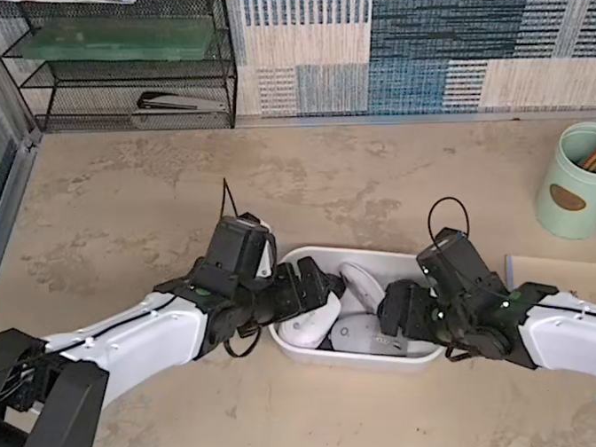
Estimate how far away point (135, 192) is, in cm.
113.9
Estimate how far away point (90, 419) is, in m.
0.476
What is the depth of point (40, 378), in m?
0.510
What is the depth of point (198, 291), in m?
0.700
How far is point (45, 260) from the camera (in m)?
1.051
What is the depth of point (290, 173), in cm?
115.1
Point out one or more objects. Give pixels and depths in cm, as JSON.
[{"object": "mint green pencil cup", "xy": [573, 200], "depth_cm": 99.4}, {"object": "black wire shelf rack", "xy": [76, 74], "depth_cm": 117.1}, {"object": "black stapler bottom shelf", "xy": [174, 101], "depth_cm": 111.2}]
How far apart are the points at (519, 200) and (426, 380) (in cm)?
35.5
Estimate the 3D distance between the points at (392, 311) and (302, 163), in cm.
40.3
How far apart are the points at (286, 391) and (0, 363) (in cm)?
48.8
